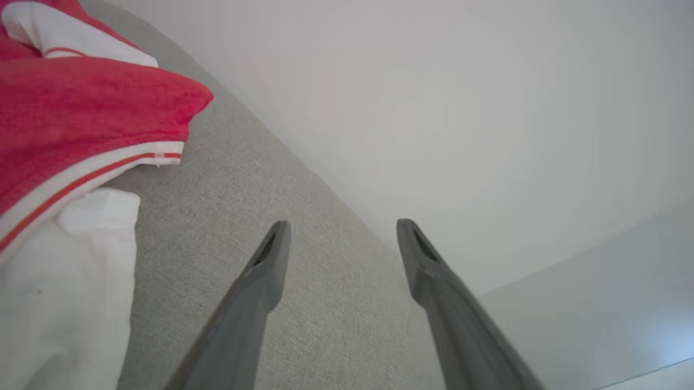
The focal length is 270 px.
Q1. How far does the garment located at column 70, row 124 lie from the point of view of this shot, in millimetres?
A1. 146

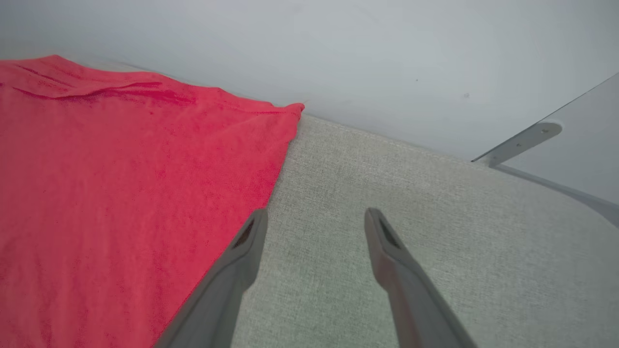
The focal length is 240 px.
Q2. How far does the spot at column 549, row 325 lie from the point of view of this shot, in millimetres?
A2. 191

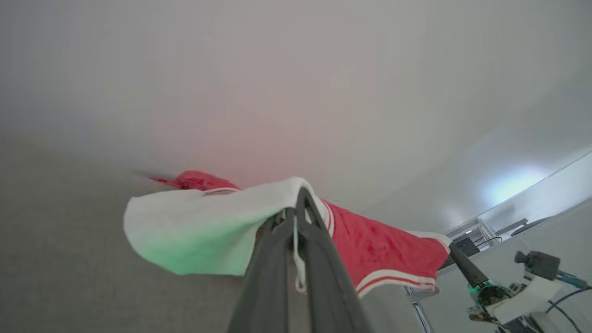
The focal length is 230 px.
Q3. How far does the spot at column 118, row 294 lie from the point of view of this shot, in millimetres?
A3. 194

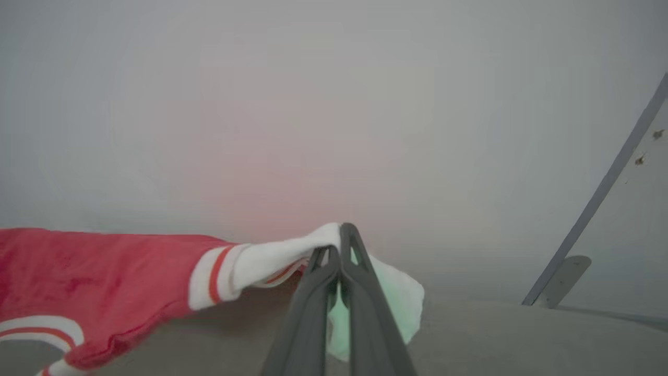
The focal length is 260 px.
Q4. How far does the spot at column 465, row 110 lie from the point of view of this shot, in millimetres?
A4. 271

